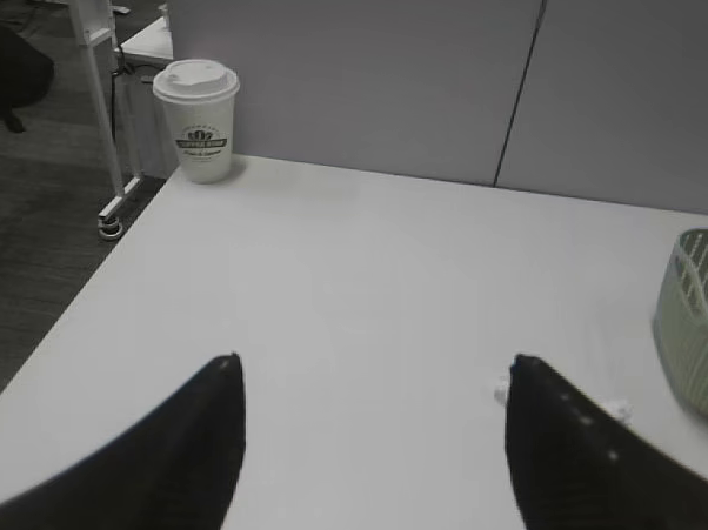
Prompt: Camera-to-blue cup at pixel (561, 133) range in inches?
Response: I can't find the blue cup in this picture.

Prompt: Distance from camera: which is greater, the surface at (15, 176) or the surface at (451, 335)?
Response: It would be the surface at (15, 176).

